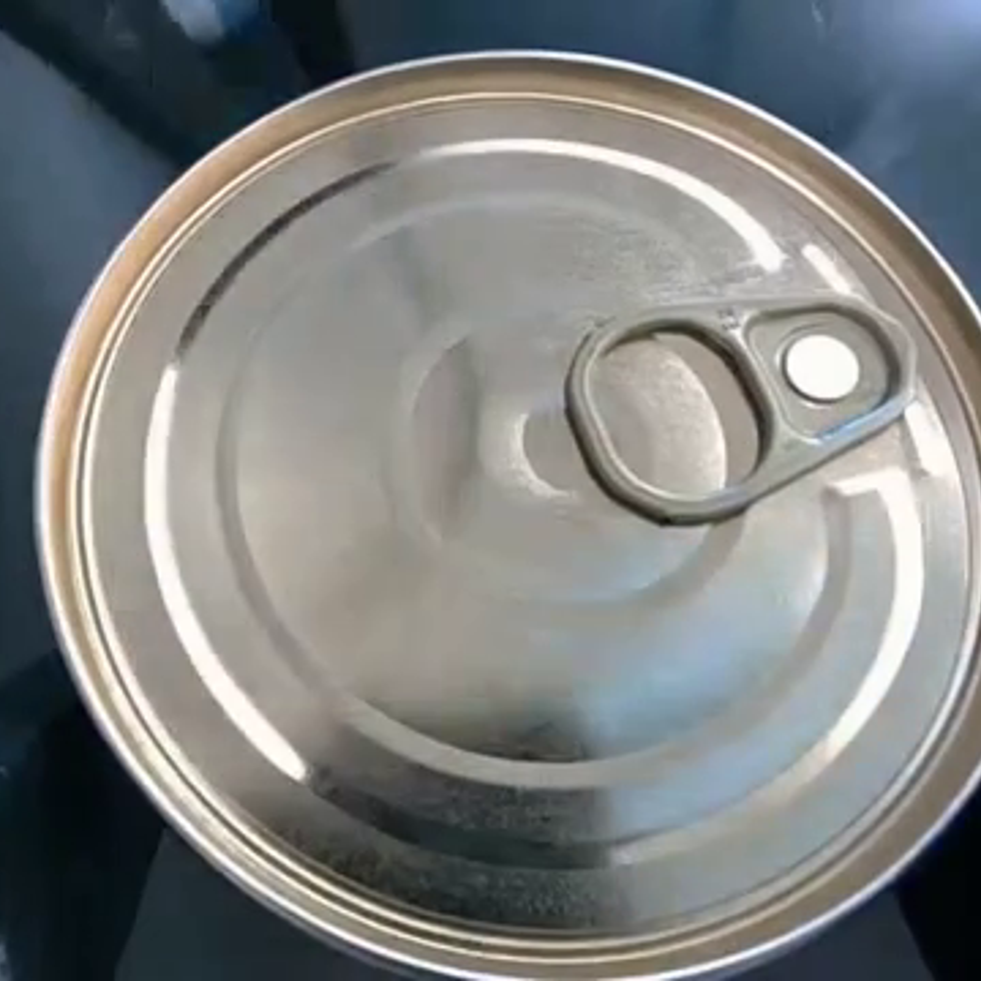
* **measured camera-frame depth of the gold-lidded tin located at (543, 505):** 7.9 centimeters.
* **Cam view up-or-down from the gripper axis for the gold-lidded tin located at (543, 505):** Up.
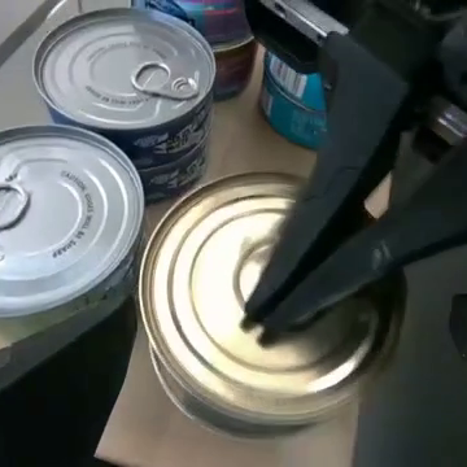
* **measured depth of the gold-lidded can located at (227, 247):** 14.6 centimeters.
